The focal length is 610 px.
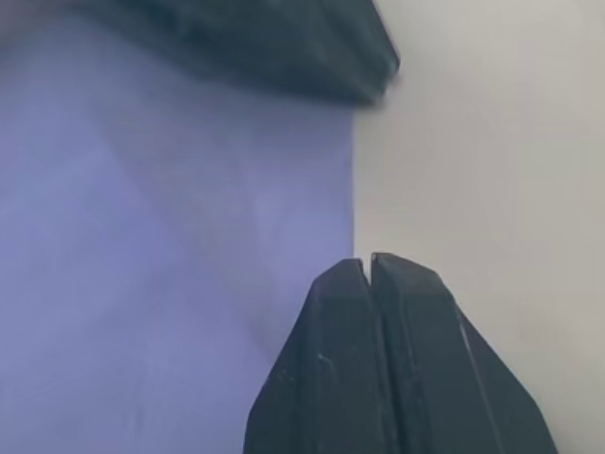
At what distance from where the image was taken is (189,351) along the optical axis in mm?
101

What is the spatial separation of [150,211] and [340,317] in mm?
56

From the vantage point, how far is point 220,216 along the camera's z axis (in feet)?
0.383

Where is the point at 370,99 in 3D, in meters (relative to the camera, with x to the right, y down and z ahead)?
(0.014, -0.027, 0.128)

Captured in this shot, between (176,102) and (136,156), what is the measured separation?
0.051 ft

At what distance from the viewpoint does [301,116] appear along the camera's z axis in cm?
12.9

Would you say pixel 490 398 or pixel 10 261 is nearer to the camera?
pixel 490 398

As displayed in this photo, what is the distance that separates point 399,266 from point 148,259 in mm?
49

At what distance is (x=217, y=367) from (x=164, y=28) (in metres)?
0.064

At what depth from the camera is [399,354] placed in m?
0.068

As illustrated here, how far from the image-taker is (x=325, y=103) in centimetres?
13.1

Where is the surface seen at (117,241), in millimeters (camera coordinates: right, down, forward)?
(-34, 3, 112)

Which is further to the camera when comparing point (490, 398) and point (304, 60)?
point (304, 60)

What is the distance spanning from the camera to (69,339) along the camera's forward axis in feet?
0.335

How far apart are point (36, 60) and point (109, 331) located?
2.67 inches

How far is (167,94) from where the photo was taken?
13.0cm

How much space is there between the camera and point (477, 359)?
6.8 cm

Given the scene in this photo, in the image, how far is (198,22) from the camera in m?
0.112

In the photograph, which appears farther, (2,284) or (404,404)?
(2,284)

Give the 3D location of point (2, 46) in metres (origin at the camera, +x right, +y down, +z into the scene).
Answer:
(-0.067, -0.040, 0.136)
